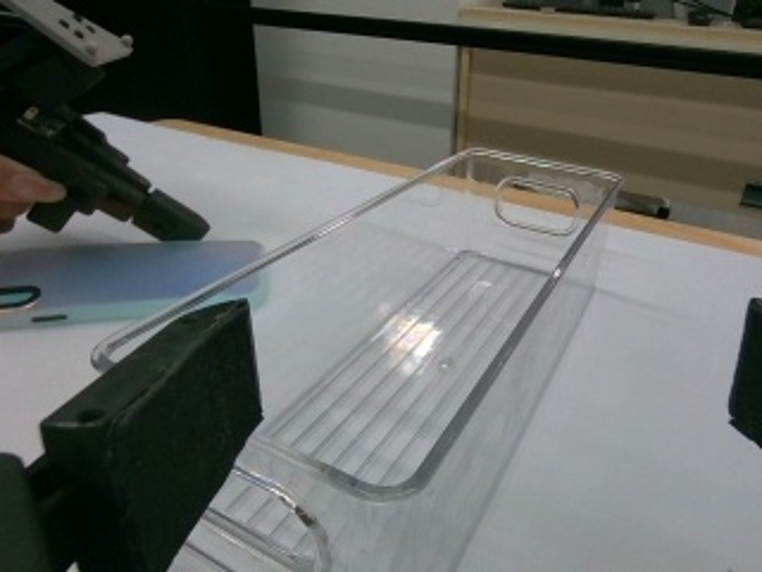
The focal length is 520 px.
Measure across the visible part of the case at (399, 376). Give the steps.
Physical span: about 12.6 cm
Edges: (321, 228), (477, 523)
Apparent span = sqrt((477 - 321)^2 + (523 - 228)^2) = 334 px
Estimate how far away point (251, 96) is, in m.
1.53
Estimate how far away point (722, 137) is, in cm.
126.6
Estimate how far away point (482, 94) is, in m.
1.49
